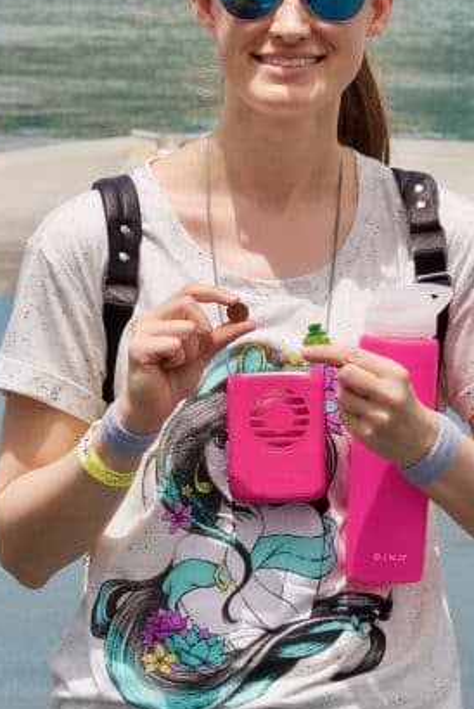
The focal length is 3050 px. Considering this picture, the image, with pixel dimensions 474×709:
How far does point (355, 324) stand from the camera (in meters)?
2.41

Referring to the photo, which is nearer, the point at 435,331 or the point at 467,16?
the point at 435,331

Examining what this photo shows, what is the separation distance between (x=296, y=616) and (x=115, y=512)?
0.17 metres

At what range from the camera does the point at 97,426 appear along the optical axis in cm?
234

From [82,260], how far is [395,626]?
38 centimetres

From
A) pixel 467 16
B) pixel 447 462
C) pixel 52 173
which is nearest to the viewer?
pixel 447 462

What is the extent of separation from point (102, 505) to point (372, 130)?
480 mm

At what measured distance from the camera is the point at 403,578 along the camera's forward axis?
2331mm

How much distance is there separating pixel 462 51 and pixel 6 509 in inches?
546

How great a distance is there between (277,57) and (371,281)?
194 mm

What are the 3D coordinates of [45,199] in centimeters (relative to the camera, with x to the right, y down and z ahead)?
(-54, -44, 859)

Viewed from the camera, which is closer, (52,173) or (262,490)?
(262,490)

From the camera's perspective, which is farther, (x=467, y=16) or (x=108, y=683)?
(x=467, y=16)

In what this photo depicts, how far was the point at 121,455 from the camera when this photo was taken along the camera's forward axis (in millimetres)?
2317

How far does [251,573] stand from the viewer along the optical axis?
235 centimetres

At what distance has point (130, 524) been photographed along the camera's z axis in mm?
2398

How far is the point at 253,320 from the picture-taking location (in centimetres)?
238

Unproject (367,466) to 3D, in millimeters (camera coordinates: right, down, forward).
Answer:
(99, 85, 2322)

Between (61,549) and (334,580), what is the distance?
219 millimetres

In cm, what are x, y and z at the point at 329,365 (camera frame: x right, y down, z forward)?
(7, 1, 235)

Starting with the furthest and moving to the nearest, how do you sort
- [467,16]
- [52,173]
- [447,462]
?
[467,16] > [52,173] > [447,462]

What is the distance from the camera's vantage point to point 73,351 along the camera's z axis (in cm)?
243

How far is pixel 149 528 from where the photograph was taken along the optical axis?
2.39 metres
